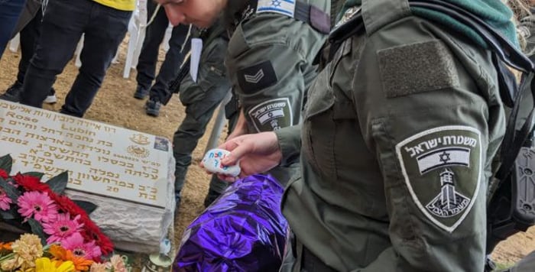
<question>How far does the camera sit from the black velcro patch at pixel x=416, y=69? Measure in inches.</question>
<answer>31.4 inches</answer>
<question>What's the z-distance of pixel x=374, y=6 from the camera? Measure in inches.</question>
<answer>32.9 inches</answer>
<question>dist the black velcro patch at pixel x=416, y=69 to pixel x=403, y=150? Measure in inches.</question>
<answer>3.4 inches</answer>
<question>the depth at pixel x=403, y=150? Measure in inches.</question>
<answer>31.4 inches</answer>
